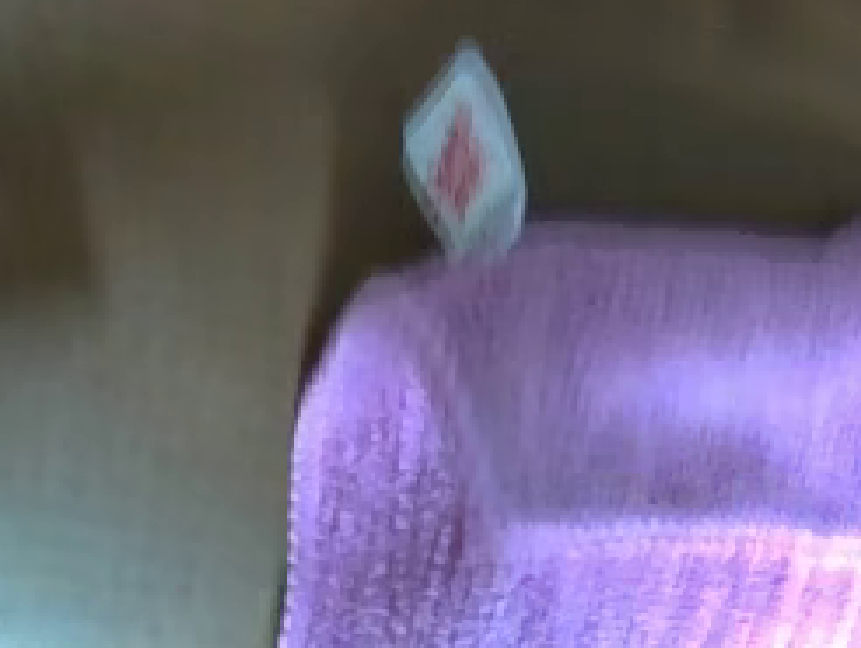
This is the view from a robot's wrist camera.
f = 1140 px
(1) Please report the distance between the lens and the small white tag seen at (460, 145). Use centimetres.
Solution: About 15.1 centimetres
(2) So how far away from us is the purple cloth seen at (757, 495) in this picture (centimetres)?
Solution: About 15.9 centimetres
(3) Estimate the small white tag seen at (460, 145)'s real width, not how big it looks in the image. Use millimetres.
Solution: About 15 millimetres
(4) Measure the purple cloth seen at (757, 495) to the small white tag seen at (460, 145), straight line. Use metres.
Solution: About 0.063 metres
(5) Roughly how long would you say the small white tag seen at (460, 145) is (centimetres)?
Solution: About 2.4 centimetres
